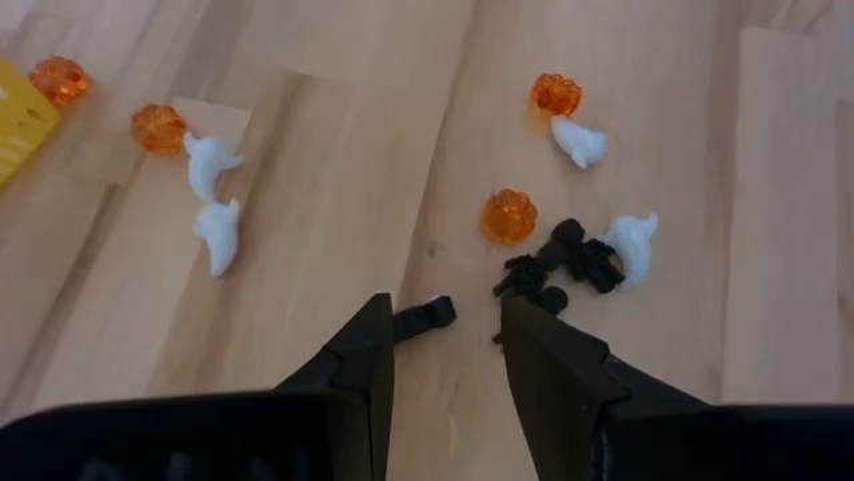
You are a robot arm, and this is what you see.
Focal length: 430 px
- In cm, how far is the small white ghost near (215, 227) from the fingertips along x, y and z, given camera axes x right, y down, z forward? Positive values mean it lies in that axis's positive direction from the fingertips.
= (-10.1, -2.6, 7.3)
